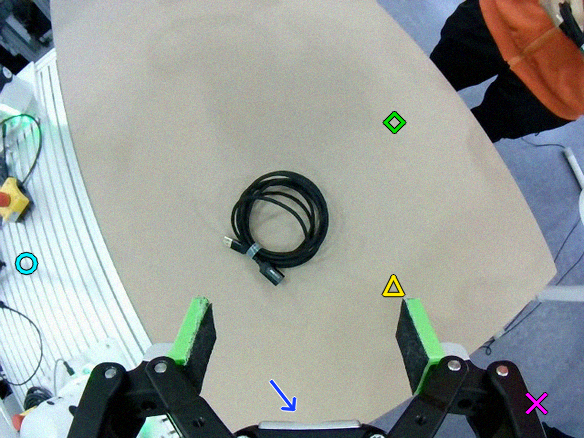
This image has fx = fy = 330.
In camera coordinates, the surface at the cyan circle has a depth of 0.600 m.
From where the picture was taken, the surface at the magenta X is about 1.163 m away.
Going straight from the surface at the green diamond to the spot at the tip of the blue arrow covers 0.438 m.
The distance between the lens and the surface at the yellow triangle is 0.435 m.
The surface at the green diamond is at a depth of 0.470 m.
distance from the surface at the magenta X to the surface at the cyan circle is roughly 2.070 m
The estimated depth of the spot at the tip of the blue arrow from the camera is 0.411 m.
